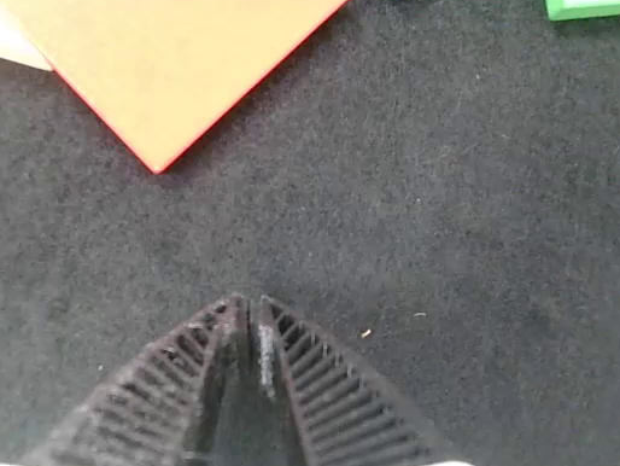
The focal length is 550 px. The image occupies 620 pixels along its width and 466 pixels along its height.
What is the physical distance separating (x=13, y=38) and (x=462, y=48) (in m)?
0.111

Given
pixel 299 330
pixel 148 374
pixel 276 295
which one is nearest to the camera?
pixel 148 374

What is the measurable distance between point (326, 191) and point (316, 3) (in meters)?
0.048

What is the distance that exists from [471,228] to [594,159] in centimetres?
4.0

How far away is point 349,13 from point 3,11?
8.4 centimetres

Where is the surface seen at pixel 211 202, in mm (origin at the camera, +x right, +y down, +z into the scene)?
(-24, -8, 133)

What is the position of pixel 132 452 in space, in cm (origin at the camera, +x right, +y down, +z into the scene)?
(-2.5, 3.1, 7.7)

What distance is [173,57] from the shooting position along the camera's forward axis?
0.132 m

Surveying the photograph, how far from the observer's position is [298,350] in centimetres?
10.4

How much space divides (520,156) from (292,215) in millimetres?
63

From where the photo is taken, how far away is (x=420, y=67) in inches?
5.72

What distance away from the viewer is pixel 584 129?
152 mm

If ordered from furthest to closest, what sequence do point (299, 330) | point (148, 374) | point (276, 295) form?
point (276, 295) > point (299, 330) > point (148, 374)

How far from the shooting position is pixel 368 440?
0.269 feet

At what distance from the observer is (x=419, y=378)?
0.139 meters

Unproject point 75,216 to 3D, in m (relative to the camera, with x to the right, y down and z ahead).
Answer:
(-0.056, -0.004, 0.127)

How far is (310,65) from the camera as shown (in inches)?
5.52

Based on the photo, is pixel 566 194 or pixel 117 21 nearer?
pixel 117 21

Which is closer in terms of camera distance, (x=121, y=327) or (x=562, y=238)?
(x=121, y=327)

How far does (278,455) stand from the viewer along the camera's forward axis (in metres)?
0.131

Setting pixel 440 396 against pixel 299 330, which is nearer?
pixel 299 330

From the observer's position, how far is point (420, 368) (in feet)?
0.457

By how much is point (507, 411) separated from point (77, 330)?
108 mm
